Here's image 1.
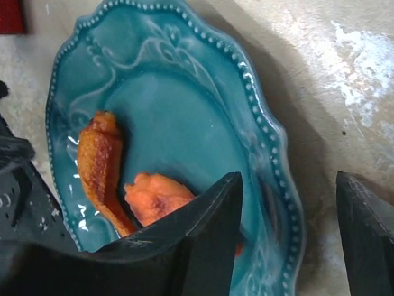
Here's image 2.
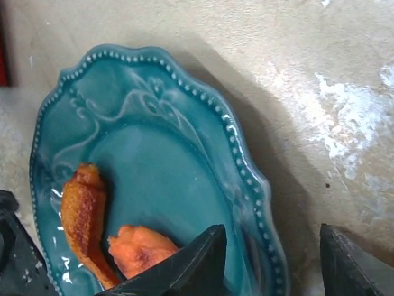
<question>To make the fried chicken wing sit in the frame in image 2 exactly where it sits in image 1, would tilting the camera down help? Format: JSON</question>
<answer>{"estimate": "yes"}</answer>
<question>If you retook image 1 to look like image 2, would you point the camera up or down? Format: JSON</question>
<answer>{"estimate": "up"}</answer>
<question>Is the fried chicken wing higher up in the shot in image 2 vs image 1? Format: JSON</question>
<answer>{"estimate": "no"}</answer>
